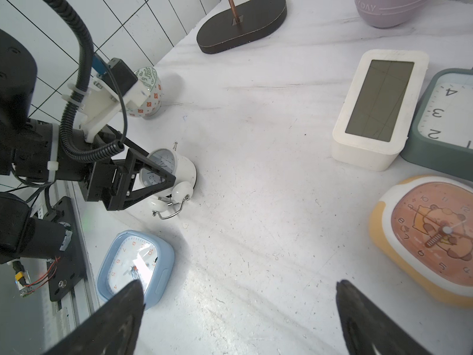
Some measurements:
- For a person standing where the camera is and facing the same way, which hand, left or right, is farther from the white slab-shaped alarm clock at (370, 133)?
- left
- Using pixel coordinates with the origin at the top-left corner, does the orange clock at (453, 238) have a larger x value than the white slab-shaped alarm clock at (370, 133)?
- yes
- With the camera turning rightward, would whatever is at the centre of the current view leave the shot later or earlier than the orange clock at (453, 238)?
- earlier
